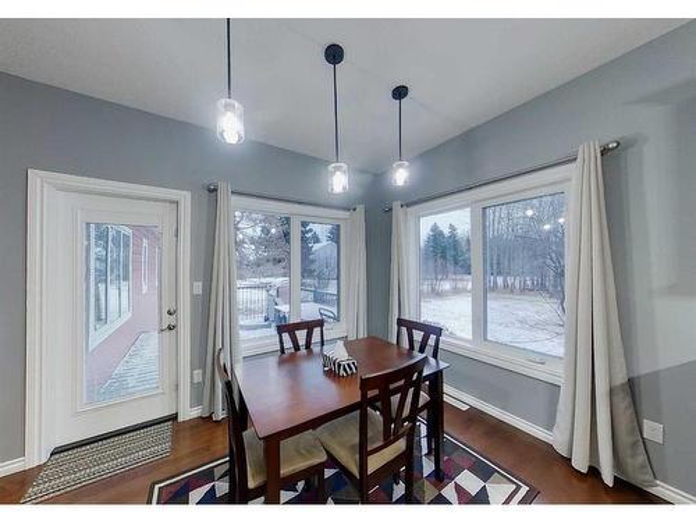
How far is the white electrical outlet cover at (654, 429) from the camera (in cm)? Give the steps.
Edges: (643, 419), (662, 444)
Real span: about 18.1 cm
Span in pixels = sqrt((662 - 643)^2 + (444 - 419)^2) = 31 px
Focal length: about 290 px
Depth = focal length * real span / span in pixels = 290 * 18.1 / 31 = 169.3 cm
